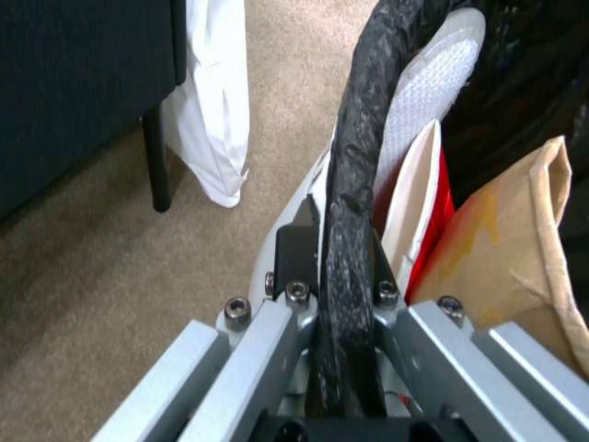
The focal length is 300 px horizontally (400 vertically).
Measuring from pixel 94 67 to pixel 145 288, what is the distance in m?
0.26

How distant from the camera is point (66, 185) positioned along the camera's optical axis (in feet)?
1.49

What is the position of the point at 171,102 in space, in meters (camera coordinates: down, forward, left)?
(-0.121, 0.404, 0.163)

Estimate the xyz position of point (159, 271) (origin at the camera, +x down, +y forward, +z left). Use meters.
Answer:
(0.055, 0.443, 0.195)

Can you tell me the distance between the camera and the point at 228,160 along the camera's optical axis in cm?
40.3

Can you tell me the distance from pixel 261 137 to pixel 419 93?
0.47 meters

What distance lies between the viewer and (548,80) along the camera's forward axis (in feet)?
0.55

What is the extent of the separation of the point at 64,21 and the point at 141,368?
31.0 centimetres

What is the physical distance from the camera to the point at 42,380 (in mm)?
354

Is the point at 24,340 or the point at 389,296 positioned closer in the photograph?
the point at 389,296

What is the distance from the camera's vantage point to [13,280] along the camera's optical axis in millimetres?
385

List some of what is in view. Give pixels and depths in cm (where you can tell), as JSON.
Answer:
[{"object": "black leg", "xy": [156, 159], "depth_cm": 40.7}, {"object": "red-white crushed cup", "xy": [423, 202], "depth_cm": 15.2}, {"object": "tan cardboard tray", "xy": [510, 233]}]

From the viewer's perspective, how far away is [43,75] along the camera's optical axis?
20.8 cm

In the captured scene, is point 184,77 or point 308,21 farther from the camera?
point 308,21

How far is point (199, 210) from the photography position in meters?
0.50

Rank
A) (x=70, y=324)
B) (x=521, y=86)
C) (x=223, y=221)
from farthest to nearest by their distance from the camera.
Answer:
(x=223, y=221)
(x=70, y=324)
(x=521, y=86)

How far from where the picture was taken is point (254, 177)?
0.56 m

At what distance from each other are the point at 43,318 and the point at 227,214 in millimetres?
265
